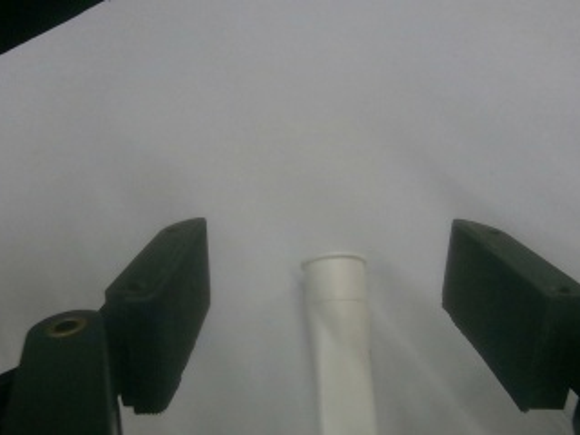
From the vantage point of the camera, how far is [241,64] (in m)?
0.237

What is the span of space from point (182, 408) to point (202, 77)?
180mm

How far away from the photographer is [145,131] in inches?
8.76

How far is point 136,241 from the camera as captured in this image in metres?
0.192

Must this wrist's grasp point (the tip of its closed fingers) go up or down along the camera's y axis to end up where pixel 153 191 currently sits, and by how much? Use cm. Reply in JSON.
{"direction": "up", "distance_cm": 2.2}

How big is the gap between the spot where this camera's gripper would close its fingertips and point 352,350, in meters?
0.047

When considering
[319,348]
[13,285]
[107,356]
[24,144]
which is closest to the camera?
[107,356]

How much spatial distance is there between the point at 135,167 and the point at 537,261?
192mm

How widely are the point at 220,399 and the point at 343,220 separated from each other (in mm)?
93

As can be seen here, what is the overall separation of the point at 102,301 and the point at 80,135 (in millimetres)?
105

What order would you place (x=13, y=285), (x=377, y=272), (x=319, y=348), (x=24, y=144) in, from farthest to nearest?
1. (x=24, y=144)
2. (x=13, y=285)
3. (x=377, y=272)
4. (x=319, y=348)

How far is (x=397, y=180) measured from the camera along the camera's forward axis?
18.8 centimetres

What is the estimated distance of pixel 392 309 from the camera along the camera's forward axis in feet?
0.532

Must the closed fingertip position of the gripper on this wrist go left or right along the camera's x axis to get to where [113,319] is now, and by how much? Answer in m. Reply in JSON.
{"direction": "left", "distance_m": 0.039}

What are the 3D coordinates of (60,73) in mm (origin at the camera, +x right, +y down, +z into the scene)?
(-149, -94, 254)

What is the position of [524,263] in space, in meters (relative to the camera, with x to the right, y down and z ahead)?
(0.046, 0.009, 0.077)

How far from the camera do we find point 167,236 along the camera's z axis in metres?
0.091

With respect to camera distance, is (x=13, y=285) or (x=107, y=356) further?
(x=13, y=285)

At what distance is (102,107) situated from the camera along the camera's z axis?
23.5 centimetres

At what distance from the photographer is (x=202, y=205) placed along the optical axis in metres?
0.196

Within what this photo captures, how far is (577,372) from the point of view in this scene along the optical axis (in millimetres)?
68

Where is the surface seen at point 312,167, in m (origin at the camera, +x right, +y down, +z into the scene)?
(0.011, -0.025, 0.198)

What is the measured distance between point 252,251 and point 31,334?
12.2cm

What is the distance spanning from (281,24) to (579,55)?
0.550ft

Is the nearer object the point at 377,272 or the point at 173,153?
the point at 377,272

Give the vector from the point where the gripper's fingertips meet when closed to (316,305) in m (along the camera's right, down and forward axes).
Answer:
(0.001, 0.024, 0.034)

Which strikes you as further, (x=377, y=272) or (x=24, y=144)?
(x=24, y=144)
